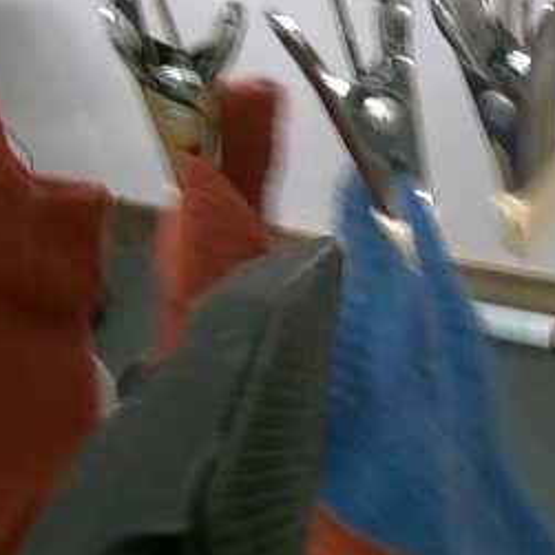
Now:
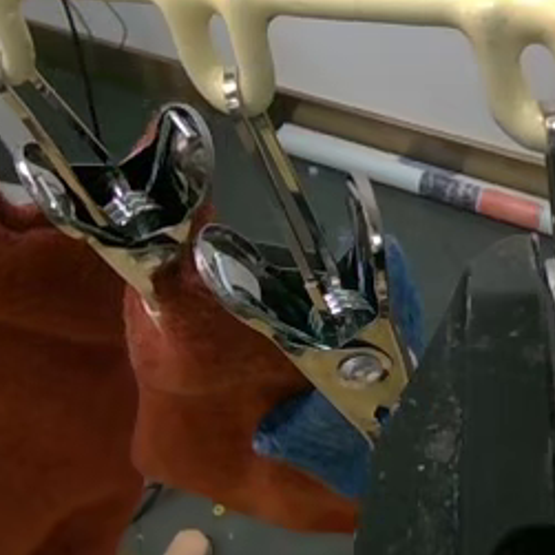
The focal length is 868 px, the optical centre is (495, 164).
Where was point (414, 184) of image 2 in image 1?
hidden
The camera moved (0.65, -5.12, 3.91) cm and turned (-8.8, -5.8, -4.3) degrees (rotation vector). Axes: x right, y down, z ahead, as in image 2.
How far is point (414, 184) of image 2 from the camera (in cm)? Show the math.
In image 1: hidden, so can't triangulate
Depth by eye: about 121.5 cm
